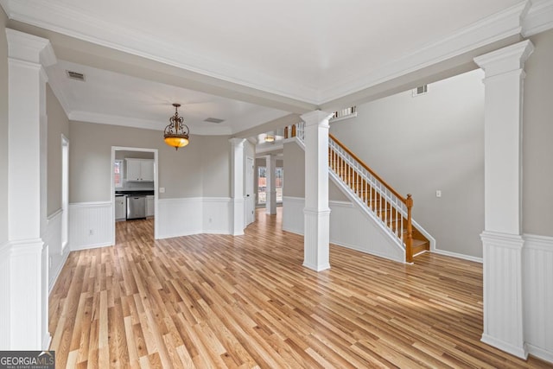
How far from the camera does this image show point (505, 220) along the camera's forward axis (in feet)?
6.97

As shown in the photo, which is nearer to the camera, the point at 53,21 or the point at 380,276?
the point at 53,21

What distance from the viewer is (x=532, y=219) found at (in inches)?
80.7

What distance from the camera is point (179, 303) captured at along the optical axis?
2.91 m

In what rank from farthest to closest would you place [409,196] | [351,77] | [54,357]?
1. [409,196]
2. [351,77]
3. [54,357]

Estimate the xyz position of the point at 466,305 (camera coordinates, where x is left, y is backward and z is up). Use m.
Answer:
(-2.20, -2.88, -1.40)

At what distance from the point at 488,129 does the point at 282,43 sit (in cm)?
210

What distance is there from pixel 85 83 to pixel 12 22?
6.73 feet

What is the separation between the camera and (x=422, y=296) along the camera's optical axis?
3.10 m

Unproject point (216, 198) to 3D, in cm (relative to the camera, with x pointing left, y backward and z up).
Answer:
(164, -679, -38)

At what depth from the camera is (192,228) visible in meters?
6.68

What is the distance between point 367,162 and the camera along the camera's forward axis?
634 cm

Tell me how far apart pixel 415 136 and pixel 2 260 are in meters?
6.27

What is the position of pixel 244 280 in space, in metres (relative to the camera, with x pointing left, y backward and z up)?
(0.47, -3.61, -1.39)

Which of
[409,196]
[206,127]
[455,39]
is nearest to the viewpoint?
[455,39]

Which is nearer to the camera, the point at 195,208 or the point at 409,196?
the point at 409,196

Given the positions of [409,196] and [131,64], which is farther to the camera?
[409,196]

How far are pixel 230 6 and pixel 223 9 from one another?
0.23 ft

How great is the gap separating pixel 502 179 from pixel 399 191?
363 centimetres

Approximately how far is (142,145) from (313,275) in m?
4.93

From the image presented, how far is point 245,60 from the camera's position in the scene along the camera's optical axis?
115 inches

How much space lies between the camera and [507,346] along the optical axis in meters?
2.09

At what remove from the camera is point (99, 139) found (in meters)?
5.44
